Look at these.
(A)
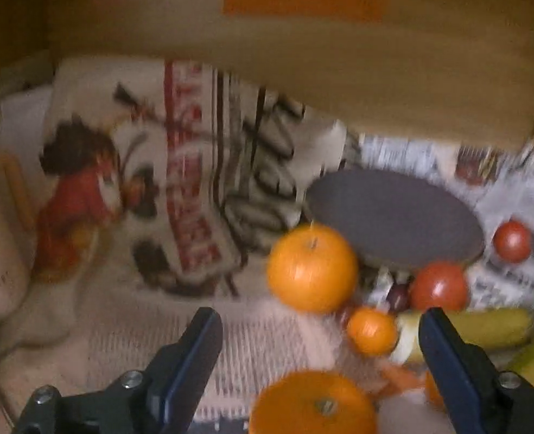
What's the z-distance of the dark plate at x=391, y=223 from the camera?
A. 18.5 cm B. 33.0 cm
B

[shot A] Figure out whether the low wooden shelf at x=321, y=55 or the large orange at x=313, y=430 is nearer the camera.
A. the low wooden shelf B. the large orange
B

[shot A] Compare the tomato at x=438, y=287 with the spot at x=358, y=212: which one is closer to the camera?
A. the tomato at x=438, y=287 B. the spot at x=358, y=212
A

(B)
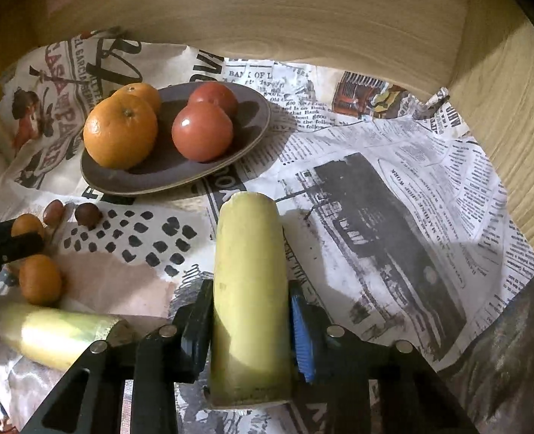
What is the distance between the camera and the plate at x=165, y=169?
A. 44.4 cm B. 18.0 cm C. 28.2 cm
B

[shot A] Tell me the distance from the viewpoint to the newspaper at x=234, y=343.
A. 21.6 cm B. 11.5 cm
A

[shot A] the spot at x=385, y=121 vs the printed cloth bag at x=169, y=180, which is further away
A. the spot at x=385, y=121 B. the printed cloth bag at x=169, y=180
A

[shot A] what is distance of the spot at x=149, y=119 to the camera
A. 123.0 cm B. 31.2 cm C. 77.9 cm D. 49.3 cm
B

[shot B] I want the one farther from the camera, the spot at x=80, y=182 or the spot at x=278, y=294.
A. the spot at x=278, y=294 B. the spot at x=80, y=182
B

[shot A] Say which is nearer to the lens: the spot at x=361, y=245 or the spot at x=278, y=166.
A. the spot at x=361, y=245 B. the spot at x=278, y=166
A

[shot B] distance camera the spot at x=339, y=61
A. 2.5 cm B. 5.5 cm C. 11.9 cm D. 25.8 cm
D

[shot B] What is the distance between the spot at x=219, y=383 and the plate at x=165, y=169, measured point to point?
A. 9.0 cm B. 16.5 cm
B

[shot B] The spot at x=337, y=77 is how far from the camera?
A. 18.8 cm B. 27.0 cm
B

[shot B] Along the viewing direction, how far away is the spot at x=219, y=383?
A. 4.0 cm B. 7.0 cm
B

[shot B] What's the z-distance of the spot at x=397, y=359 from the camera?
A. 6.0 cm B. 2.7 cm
A

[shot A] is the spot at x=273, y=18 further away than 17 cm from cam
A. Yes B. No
A

